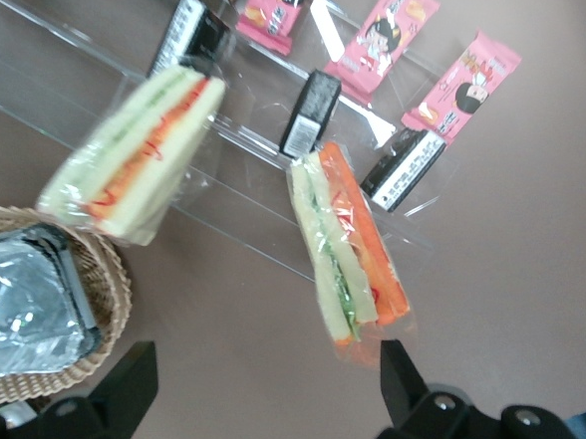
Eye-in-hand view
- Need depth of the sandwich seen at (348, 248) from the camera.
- It's 25.0 cm away.
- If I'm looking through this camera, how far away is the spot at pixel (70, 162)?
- Roughly 22.8 cm.
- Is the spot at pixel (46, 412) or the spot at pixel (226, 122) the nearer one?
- The spot at pixel (46, 412) is the nearer one.
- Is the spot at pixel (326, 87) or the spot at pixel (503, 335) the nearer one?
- the spot at pixel (326, 87)
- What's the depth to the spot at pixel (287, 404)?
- Somewhere near 52.6 cm.
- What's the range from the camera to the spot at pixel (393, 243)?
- I'd estimate 47.3 cm.
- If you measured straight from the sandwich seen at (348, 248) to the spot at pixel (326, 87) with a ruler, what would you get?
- Roughly 13.5 cm.
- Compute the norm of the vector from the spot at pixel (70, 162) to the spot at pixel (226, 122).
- My estimate is 24.0 cm.
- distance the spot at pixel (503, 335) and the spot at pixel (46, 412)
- Looks like 53.1 cm.
